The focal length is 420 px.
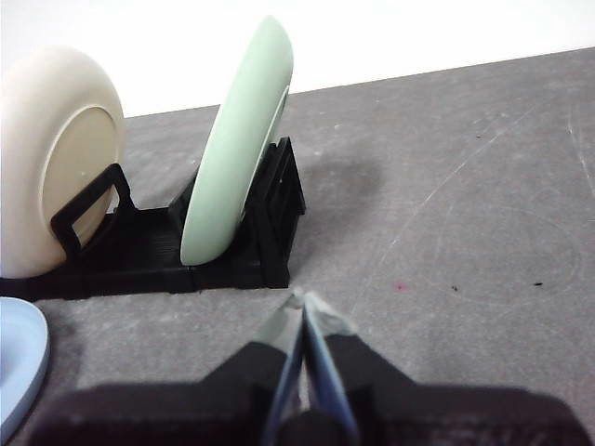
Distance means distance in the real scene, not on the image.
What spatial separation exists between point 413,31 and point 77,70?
0.53 m

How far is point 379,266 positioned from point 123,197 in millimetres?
267

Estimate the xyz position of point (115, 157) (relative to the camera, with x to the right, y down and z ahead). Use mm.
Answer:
(-185, -63, 411)

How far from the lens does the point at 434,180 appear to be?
16.29 inches

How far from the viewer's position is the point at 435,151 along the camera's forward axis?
46.4 cm

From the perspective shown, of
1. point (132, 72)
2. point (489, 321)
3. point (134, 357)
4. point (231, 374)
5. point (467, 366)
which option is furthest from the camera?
point (132, 72)

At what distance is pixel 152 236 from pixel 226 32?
0.45 metres

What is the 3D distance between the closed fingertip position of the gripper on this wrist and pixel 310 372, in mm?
25

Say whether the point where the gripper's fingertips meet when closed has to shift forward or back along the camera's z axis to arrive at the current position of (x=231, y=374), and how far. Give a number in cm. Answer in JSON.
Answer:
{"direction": "back", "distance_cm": 5.3}

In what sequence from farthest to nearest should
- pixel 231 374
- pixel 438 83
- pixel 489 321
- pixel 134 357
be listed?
1. pixel 438 83
2. pixel 134 357
3. pixel 489 321
4. pixel 231 374

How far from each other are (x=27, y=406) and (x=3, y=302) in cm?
12.2

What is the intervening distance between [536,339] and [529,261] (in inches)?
2.78

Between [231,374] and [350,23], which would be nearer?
[231,374]

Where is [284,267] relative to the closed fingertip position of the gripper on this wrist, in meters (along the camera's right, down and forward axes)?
(-0.016, 0.009, 0.186)

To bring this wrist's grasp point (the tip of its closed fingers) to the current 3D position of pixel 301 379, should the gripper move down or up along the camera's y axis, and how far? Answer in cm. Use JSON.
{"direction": "down", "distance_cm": 6.7}

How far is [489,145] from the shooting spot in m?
0.45

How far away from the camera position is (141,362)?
291 millimetres

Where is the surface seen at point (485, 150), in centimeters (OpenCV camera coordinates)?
(19.0, -7.6, 44.3)

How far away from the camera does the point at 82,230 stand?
376mm

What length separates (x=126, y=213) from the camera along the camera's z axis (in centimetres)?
43.0

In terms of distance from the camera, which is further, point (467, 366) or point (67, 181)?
point (67, 181)

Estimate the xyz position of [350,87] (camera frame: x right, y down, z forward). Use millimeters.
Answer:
(77, -230, 719)

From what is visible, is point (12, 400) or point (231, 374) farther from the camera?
point (12, 400)

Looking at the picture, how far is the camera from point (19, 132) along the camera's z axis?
27.5 centimetres

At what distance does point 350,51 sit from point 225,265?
51.8cm

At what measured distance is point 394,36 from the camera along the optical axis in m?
0.69

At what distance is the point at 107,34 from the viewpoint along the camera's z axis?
0.75 m
